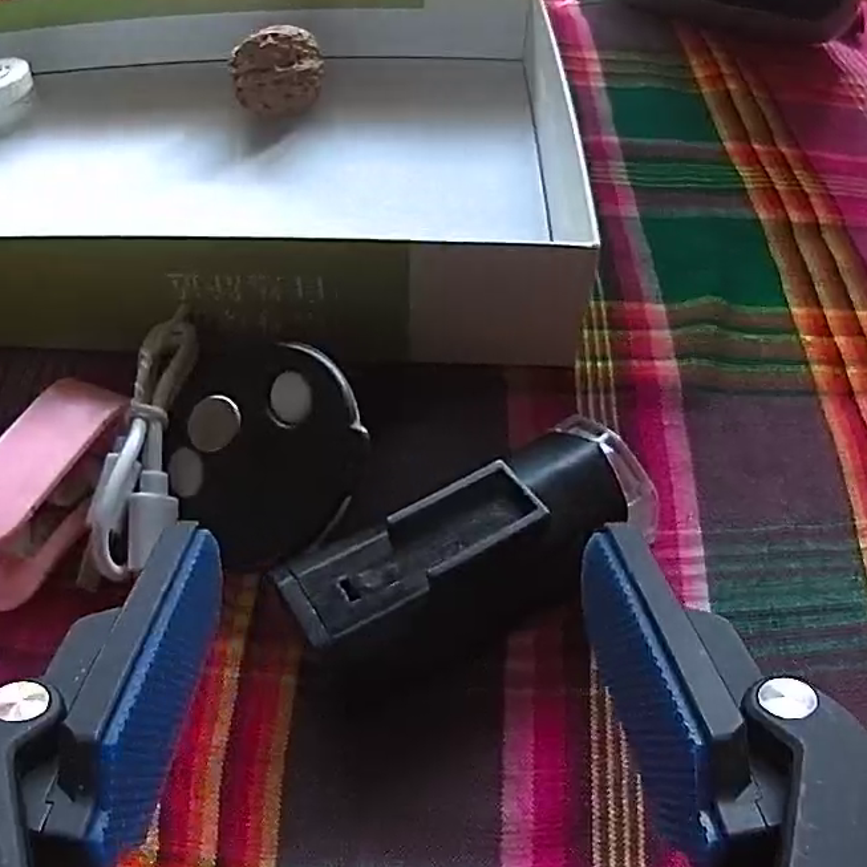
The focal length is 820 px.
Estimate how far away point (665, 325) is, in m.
0.192
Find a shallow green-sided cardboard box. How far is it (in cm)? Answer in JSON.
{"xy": [148, 254], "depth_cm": 16.3}
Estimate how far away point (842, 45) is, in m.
0.309
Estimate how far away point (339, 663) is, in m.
0.121
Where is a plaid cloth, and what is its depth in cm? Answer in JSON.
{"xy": [863, 294], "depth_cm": 20.0}
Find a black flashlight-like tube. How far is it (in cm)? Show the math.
Pixel: (468, 527)
Endpoints: (438, 490), (507, 626)
Apparent size = sqrt((507 - 438)**2 + (626 - 490)**2) = 153 px
Physical size ~ 2.6 cm
Distance = focal length * physical size / apparent size = 820 * 2.6 / 153 = 13.9 cm
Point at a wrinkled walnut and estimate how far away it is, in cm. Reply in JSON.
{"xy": [274, 67], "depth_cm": 23.8}
